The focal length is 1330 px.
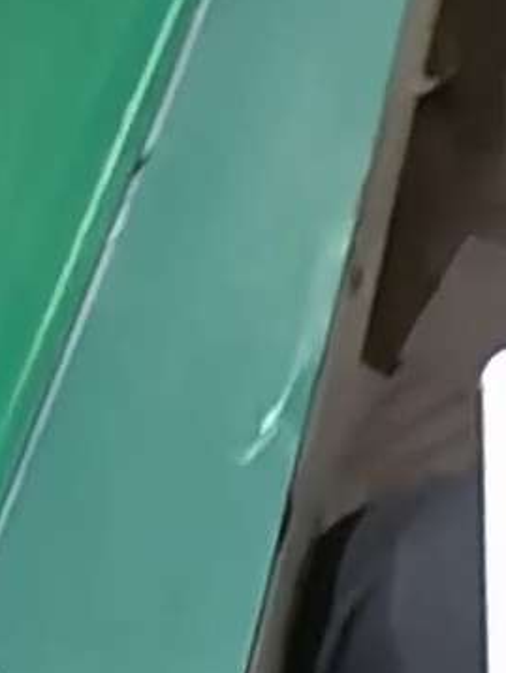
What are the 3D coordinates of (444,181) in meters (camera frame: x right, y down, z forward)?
(0.175, -0.141, 1.207)

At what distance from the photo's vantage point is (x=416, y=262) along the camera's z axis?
1260 mm

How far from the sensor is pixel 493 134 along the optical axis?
118.5 centimetres

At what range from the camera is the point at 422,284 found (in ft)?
4.17

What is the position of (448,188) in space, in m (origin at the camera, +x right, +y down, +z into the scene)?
(0.179, -0.135, 1.212)

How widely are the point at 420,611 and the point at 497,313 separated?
3.113 ft

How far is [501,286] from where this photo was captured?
1175 millimetres

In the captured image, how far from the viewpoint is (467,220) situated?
4.055 feet

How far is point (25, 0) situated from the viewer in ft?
1.70

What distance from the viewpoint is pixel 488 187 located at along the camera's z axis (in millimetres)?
1209

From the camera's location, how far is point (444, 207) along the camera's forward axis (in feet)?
4.02

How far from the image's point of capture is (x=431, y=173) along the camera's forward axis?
1200 millimetres

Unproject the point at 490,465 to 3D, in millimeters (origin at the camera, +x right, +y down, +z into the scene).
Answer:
(44, 24, 243)
